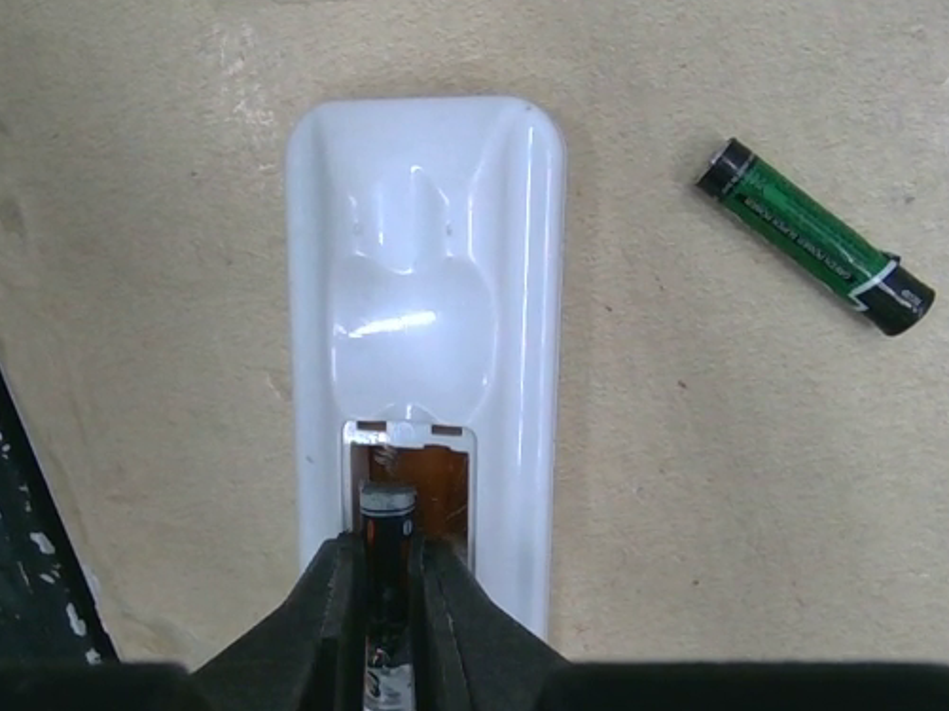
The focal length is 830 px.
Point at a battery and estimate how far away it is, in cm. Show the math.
Position in the image: (845, 262)
Opposite edges: (715, 158), (920, 317)
Apparent span = sqrt((920 - 715)^2 + (317 - 158)^2) = 259 px
True span: about 4.2 cm
Distance from the camera = focal length * true span / apparent span = 830 * 4.2 / 259 = 13.5 cm
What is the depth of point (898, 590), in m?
0.154
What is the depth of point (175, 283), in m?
0.172
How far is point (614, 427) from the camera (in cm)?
15.8
